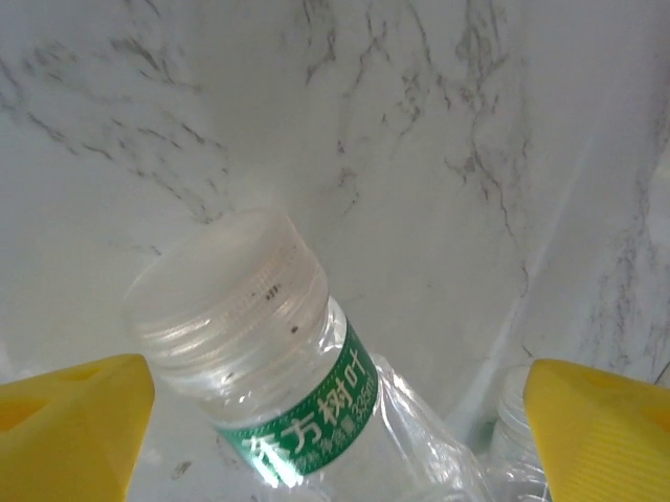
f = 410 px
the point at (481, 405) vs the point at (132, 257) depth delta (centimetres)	8.8
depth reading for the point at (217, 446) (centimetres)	13.2
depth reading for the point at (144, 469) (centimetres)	12.3
